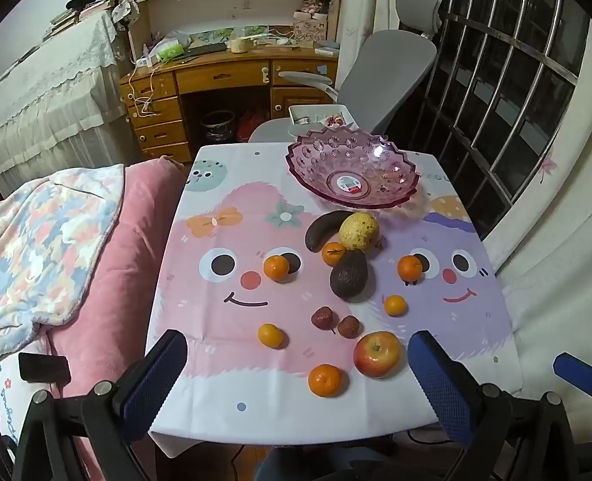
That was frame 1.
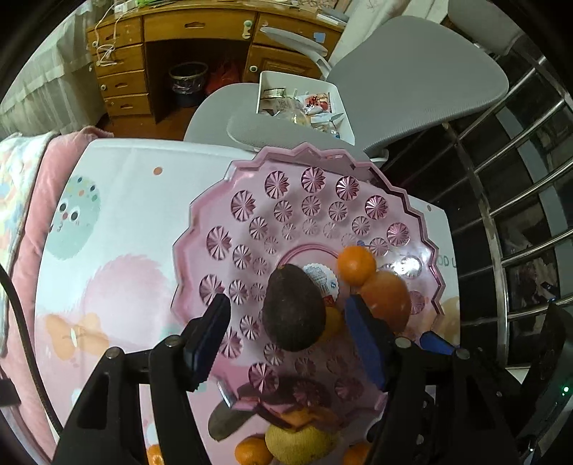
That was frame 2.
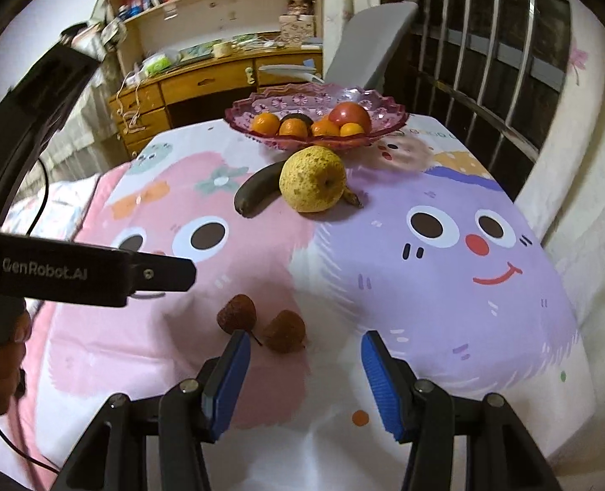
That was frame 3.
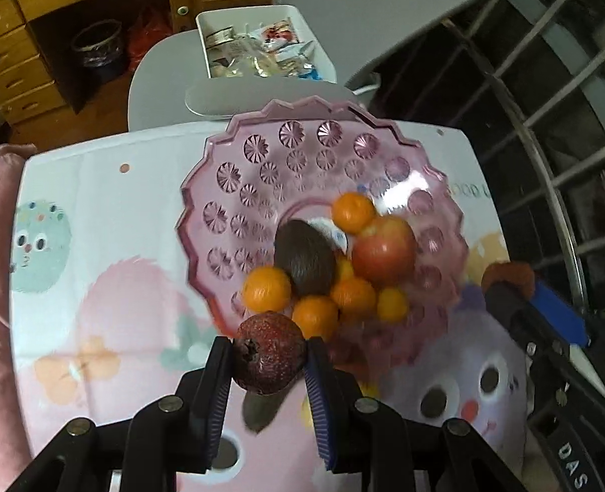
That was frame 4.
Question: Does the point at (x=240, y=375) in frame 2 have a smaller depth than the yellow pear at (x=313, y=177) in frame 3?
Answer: Yes.

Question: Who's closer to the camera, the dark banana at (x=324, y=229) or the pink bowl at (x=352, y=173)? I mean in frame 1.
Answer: The dark banana.

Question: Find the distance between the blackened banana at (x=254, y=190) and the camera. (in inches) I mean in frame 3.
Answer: Roughly 11.1 inches.

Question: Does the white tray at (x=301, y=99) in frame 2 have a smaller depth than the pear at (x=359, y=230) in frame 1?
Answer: No.

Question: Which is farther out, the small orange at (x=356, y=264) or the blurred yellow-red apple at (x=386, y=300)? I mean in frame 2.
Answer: The small orange.

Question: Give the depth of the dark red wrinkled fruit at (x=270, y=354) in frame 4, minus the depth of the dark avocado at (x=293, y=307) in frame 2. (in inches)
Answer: -2.5 inches.

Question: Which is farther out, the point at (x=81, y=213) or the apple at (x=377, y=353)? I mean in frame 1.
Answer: The point at (x=81, y=213).

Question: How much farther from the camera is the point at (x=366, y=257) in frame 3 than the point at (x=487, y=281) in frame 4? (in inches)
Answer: 4.2 inches.

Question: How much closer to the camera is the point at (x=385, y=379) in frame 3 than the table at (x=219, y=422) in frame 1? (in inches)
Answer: 8.1 inches.

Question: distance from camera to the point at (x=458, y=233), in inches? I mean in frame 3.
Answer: Roughly 10.2 inches.

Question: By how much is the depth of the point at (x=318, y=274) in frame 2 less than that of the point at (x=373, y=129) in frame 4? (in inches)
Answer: 3.0 inches.

